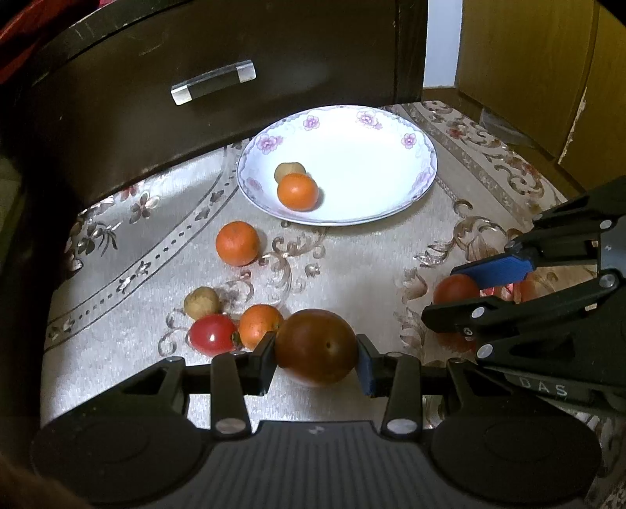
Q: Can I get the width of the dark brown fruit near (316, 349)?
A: About 38 millimeters, judging by the image.
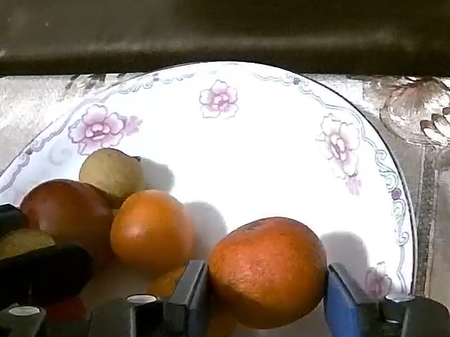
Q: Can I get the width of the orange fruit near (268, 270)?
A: About 29 millimeters, judging by the image.
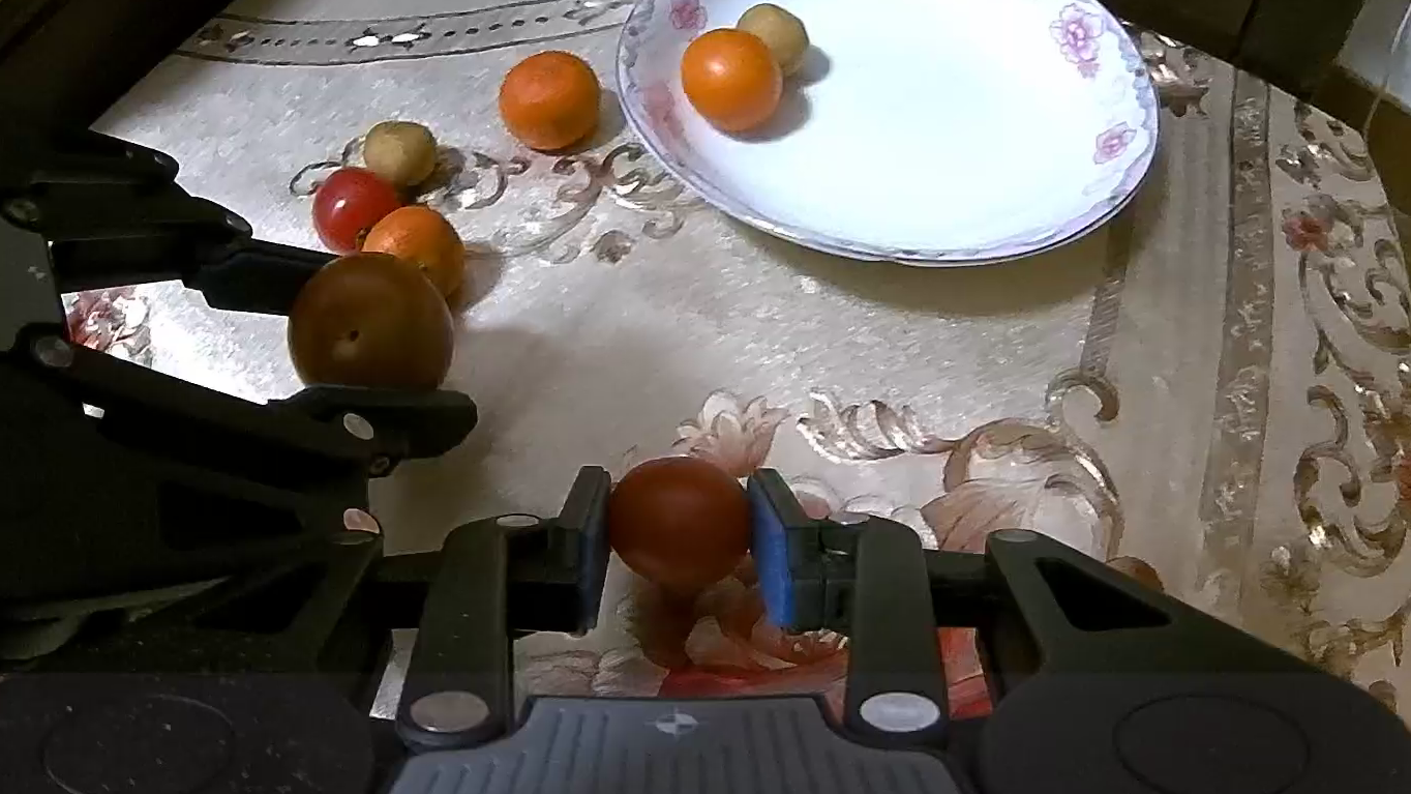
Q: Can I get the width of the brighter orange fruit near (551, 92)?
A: About 34 millimeters, judging by the image.
